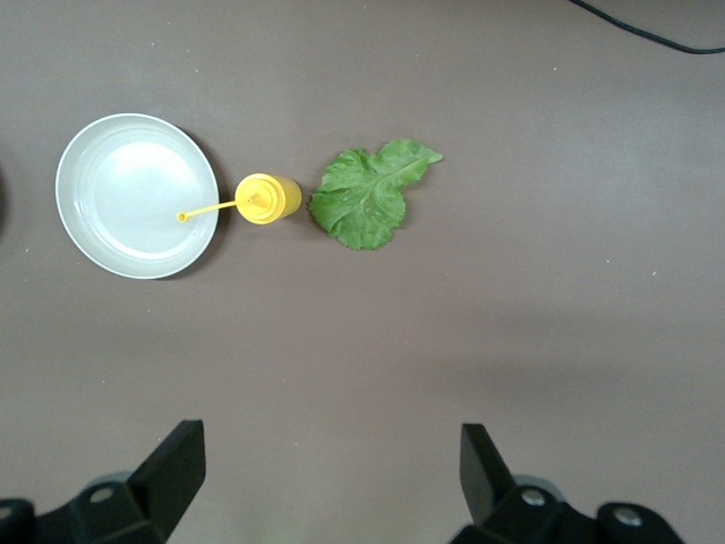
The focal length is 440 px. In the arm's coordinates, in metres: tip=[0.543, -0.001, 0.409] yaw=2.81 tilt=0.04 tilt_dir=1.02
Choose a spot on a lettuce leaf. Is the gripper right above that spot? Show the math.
Lettuce leaf: at (358, 203)
Spot straight below the gripper: (356, 272)
Error right in the picture ≈ 0.005 m
Error up in the picture ≈ 0.087 m
Picture right, in the arm's axes = (cos(yaw), sin(yaw)) = (cos(2.81), sin(2.81)) = (-0.946, 0.326)
Picture up, in the arm's axes = (-sin(yaw), cos(yaw)) = (-0.326, -0.946)
Move = error right × picture right + error up × picture up = 0.005 × (-0.946, 0.326) + 0.087 × (-0.326, -0.946) = (-0.033, -0.081) m
Goal = tip + move = (0.543, -0.001) + (-0.033, -0.081) = (0.510, -0.082) m
Distance to move = √((-0.033)² + (-0.081)²) = 0.087 m
Lined up (within 0.02 m)? 0.087 ≥ 0.02, so no
